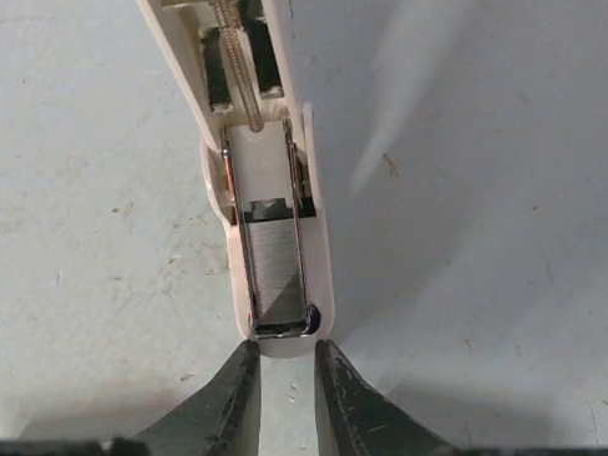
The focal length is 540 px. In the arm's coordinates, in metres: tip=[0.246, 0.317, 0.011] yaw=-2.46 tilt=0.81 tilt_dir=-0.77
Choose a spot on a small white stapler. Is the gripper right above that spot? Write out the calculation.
Small white stapler: pixel (219, 31)
Where the gripper would land: (285, 353)
Error right in the picture ~ -0.005 m
Error up in the picture ~ 0.068 m
Picture right, in the arm's axes = (cos(yaw), sin(yaw)) = (cos(-2.46), sin(-2.46)) = (-0.777, -0.630)
Picture up, in the arm's axes = (-sin(yaw), cos(yaw)) = (0.630, -0.777)
Move = error right * picture right + error up * picture up = -0.005 * (-0.777, -0.630) + 0.068 * (0.630, -0.777) = (0.047, -0.050) m
Goal = tip + move = (0.246, 0.317) + (0.047, -0.050) = (0.293, 0.267) m
Length of the move = sqrt(0.047**2 + (-0.050)**2) = 0.069 m
Lined up (within 0.02 m)? 0.069 >= 0.02, so no
